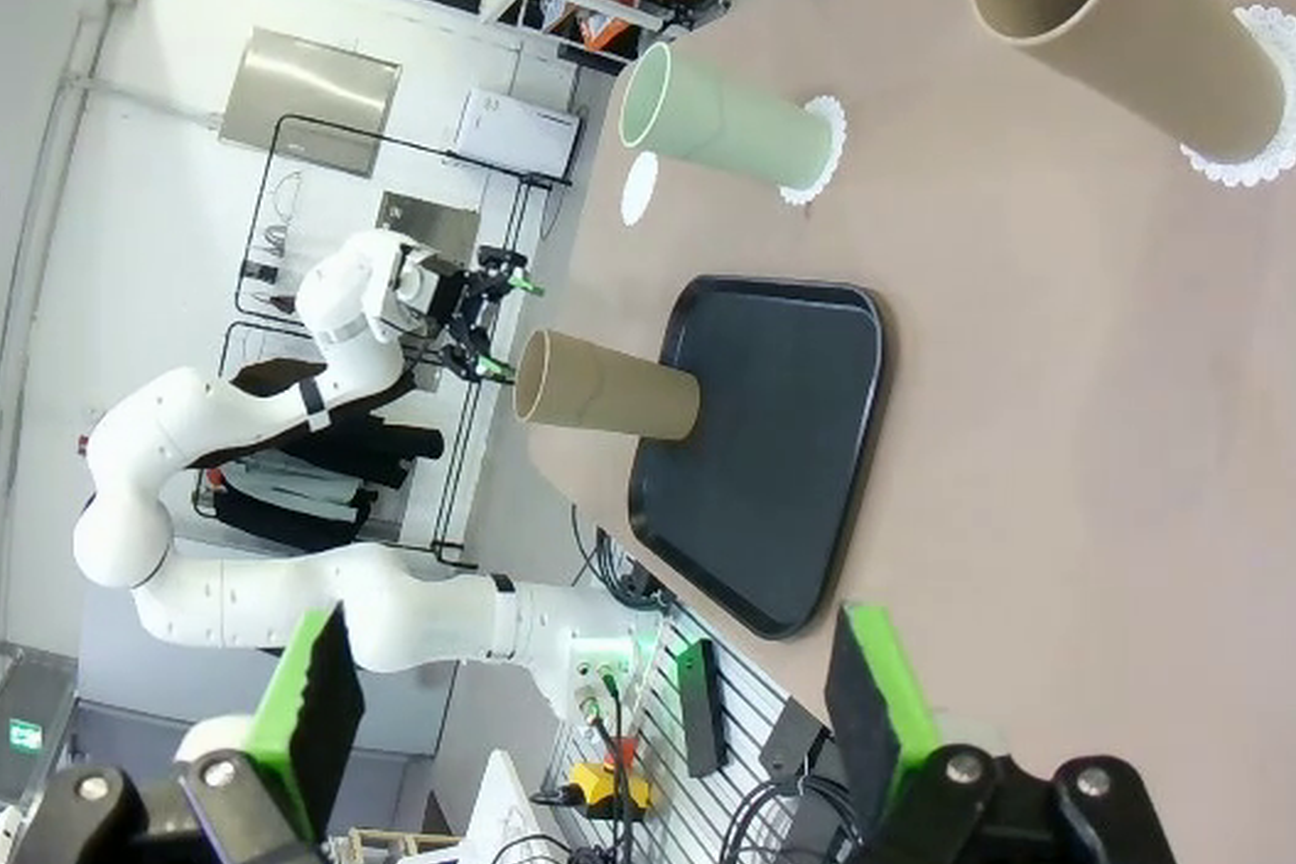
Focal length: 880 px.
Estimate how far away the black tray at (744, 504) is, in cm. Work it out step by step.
Real size ≈ 26.4 cm
Edges: (717, 599), (795, 282)
Apparent size = √((795 − 717)² + (599 − 282)²) = 326 px
Depth = focal length × real size ÷ apparent size = 880 × 26.4 ÷ 326 = 71.3 cm
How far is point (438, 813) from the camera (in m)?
4.345
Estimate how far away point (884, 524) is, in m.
0.536
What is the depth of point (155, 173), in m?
4.208
